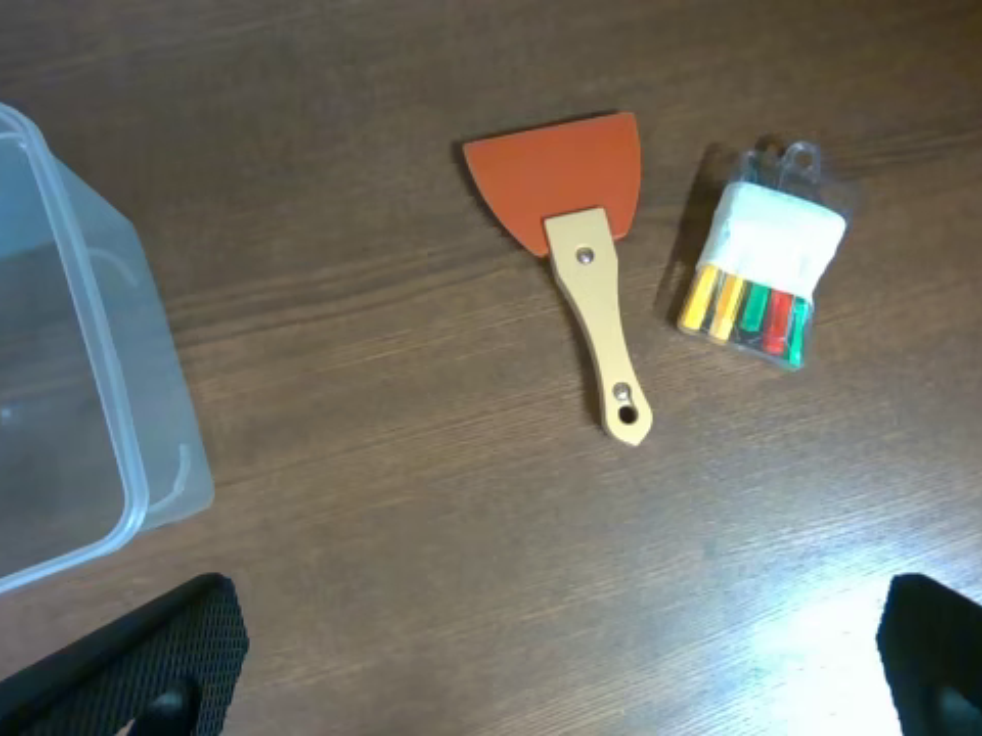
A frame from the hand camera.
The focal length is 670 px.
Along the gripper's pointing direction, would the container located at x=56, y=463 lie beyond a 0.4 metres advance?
No.
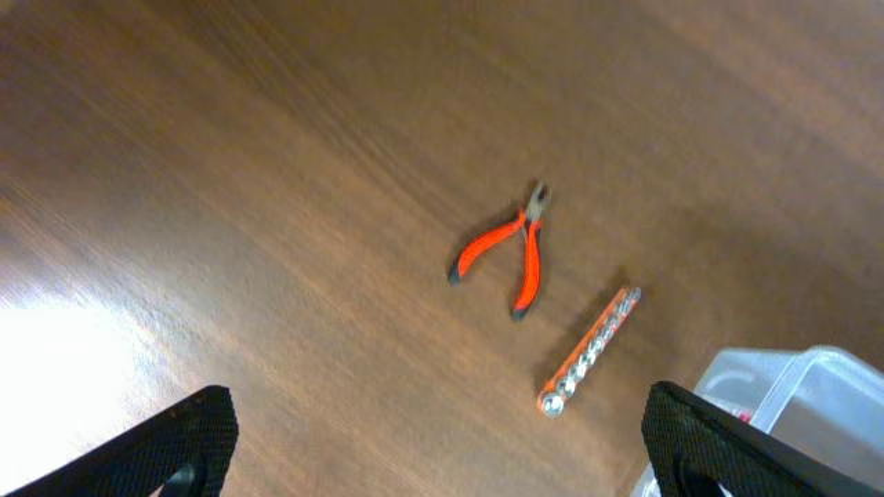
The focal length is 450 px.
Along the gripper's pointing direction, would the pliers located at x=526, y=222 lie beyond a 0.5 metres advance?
No.
